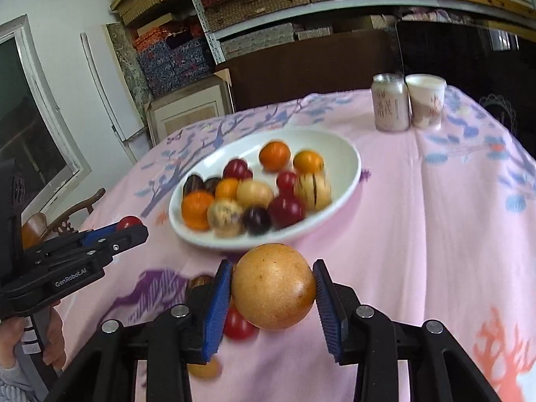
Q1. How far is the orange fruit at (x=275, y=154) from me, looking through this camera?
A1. 32.9 centimeters

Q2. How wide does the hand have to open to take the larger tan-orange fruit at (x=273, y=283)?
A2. 3.9 centimeters

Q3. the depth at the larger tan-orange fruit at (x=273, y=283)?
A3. 10.1 centimeters

